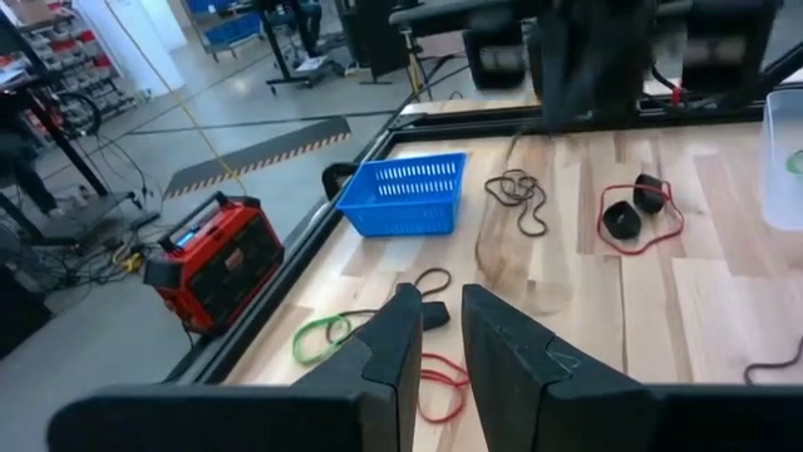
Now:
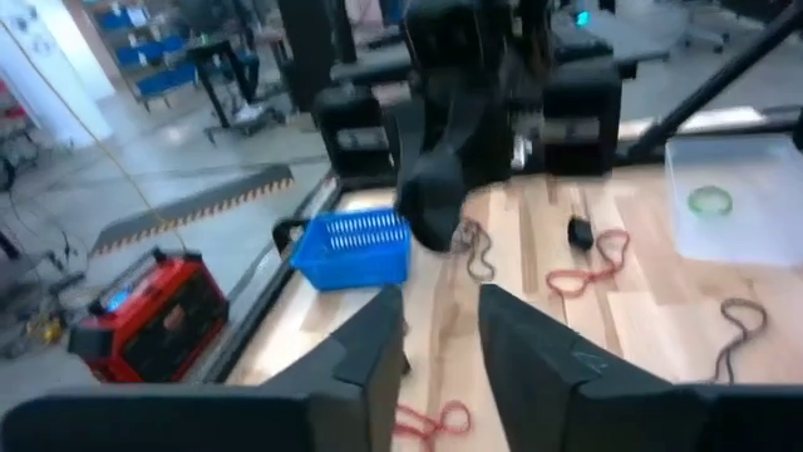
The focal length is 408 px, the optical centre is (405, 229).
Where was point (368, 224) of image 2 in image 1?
[417, 172]
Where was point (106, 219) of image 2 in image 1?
[177, 164]
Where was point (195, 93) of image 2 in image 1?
[259, 44]
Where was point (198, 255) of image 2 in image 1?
[257, 202]
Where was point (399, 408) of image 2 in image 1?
[433, 358]
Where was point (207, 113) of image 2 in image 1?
[270, 65]
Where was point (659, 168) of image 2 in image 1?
[753, 126]
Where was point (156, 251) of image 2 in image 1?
[219, 196]
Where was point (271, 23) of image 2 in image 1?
out of view
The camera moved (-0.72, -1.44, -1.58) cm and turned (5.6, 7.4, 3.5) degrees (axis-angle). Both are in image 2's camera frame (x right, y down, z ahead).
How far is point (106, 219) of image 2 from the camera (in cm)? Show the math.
Same point in image 1: (177, 164)
Lens distortion: small
Corrected for the turn = (177, 164) rotated by (-5.6, -7.4, -3.5) degrees = (102, 217)
Disparity in x = 102 − 106 = -4 px, too small to triangulate
Depth ≈ 323.0 cm
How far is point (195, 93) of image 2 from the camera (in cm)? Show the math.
Same point in image 1: (259, 44)
Lens distortion: small
Corrected for the turn = (259, 44) rotated by (-5.6, -7.4, -3.5) degrees = (193, 92)
Disparity in x = 193 − 195 = -2 px, too small to triangulate
Depth ≈ 585.3 cm
